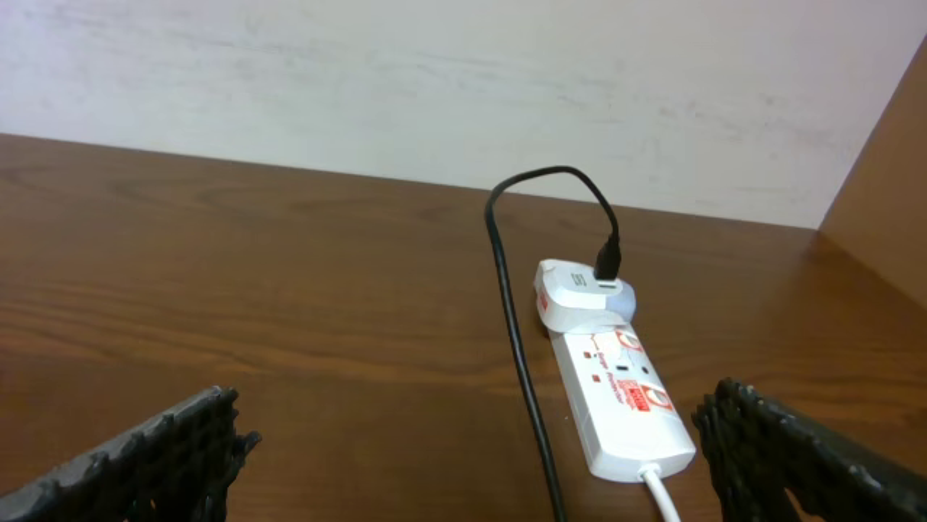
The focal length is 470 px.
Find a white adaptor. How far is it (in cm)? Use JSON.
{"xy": [639, 447], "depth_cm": 27.0}
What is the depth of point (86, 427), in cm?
26.1
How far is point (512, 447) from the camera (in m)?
0.282
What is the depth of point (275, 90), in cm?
54.3
